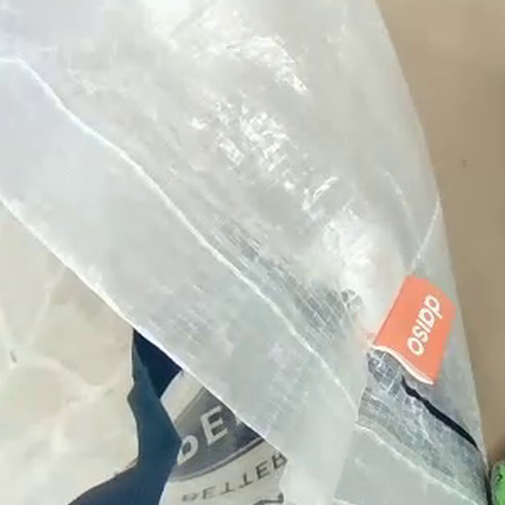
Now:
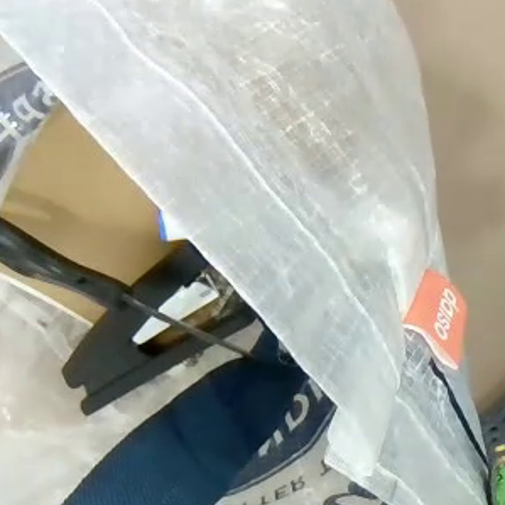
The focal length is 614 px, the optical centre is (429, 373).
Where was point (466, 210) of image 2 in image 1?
out of view
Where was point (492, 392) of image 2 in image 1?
out of view
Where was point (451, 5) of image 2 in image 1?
out of view
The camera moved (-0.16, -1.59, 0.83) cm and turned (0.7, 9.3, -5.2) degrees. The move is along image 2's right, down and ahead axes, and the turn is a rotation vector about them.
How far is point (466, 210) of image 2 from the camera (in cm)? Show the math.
In image 1: out of view, so can't triangulate
Depth ≈ 35.2 cm
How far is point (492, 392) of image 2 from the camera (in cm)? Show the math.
In image 1: out of view, so can't triangulate
Depth ≈ 40.2 cm
